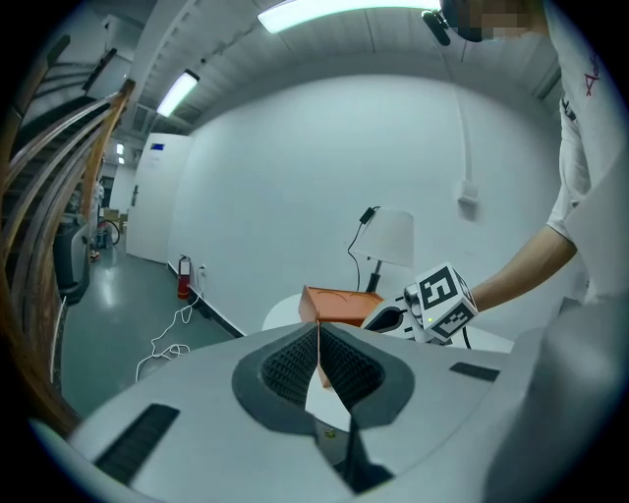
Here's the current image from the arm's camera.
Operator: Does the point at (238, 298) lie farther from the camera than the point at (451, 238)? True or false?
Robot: true
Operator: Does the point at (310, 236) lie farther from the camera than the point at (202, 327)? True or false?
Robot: false
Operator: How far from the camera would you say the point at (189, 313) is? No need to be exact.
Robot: I'd estimate 1.08 m.
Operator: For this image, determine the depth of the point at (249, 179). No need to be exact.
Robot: Approximately 1.00 m.
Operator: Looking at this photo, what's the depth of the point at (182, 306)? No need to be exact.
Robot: 1.13 m from the camera.
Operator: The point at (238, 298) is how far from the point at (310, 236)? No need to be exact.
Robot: About 0.75 m, straight-line.
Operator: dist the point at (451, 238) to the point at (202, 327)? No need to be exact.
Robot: About 1.82 m apart.
